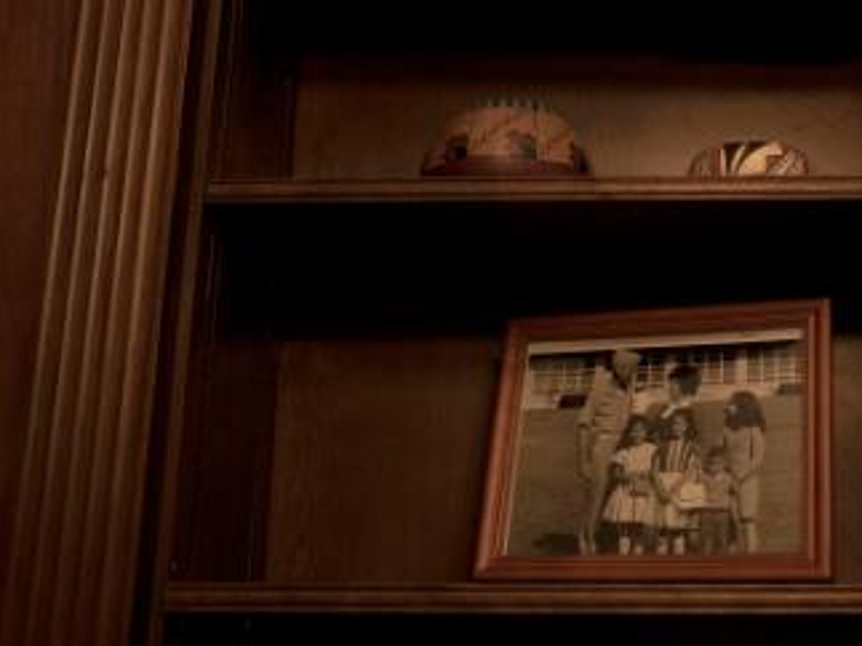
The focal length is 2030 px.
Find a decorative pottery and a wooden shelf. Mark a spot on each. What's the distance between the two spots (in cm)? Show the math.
Decorative pottery: at (505, 142), depth ≈ 193.2 cm
Wooden shelf: at (607, 599), depth ≈ 172.8 cm
Gap in the image plane ≈ 42.1 cm
Depth gap = 193.2 - 172.8 = 20.4 cm
Distance = √(gap in the image plane² + depth gap²) = √(42.1² + 20.4²) = 46.8 cm
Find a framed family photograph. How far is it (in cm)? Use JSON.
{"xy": [663, 447], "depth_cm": 191.1}
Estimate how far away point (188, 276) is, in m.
1.813
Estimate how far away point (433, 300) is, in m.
2.105
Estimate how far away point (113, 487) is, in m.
1.721
